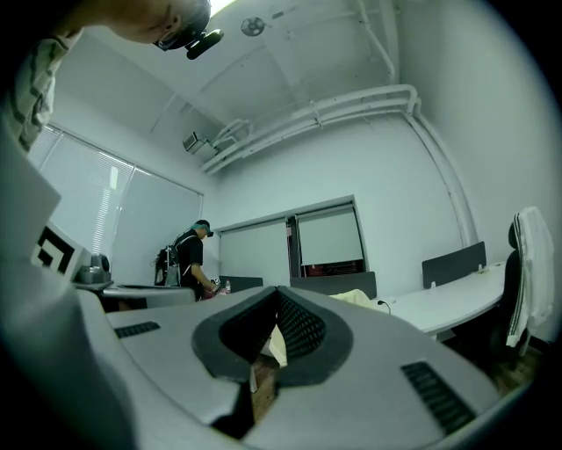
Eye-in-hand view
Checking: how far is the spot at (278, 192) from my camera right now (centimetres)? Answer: About 168.9 cm from the camera.
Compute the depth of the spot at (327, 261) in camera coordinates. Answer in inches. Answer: I'd estimate 54.7 in.
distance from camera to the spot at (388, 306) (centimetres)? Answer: Roughly 64.9 cm from the viewpoint.
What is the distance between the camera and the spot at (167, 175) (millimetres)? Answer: 1561 mm from the camera.
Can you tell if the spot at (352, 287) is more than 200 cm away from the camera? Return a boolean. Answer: False
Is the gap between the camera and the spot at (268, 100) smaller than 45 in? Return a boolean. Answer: False
